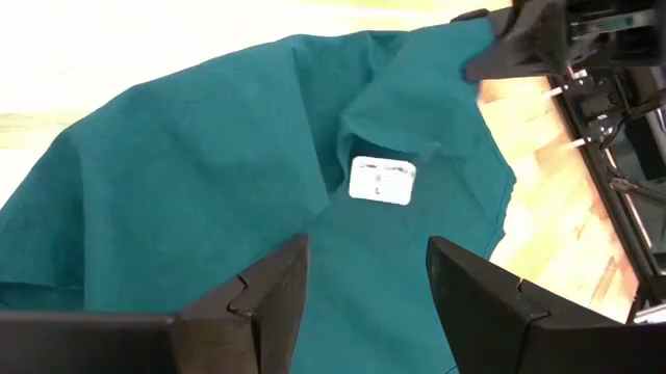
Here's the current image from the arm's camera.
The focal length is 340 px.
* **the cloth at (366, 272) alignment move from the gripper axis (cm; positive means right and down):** 1.4, 9.5
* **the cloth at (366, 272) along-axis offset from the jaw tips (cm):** 12.9
